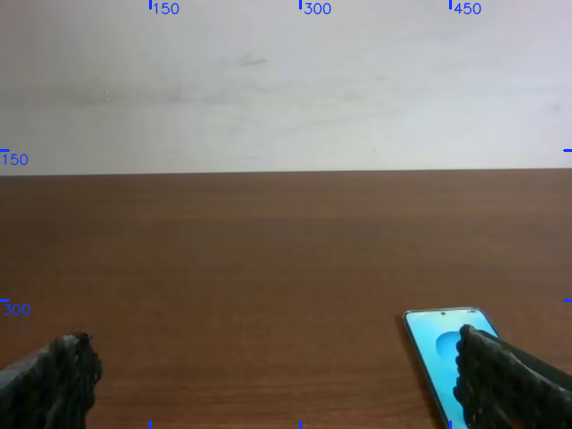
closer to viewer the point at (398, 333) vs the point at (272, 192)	The point at (398, 333).
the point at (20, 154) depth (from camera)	60.9cm.
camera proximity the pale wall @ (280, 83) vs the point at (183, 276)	The point at (183, 276).
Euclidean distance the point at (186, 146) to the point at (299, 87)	19.6cm.
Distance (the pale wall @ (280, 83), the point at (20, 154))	43.1cm.
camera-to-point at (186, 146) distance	60.1cm.
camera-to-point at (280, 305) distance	35.3cm.
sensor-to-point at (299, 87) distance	55.6cm.
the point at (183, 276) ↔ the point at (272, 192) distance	20.6cm.
